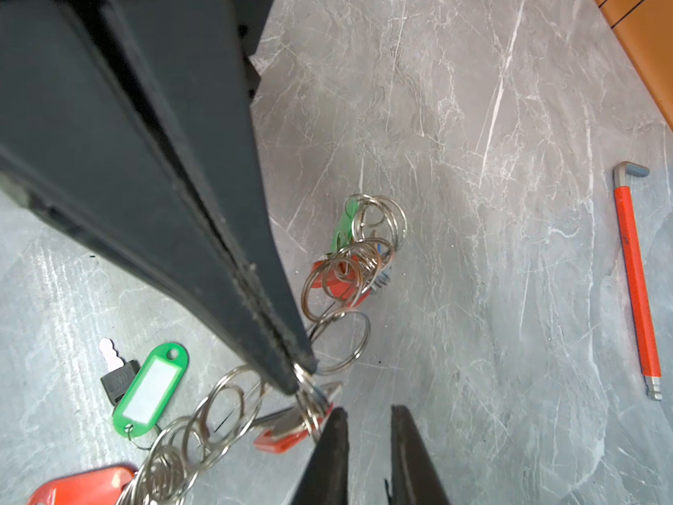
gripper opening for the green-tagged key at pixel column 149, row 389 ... 2.4 centimetres.
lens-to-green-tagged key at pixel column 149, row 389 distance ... 19.6 centimetres.
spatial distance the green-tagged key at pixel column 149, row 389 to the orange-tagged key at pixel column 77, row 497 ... 5.7 centimetres.
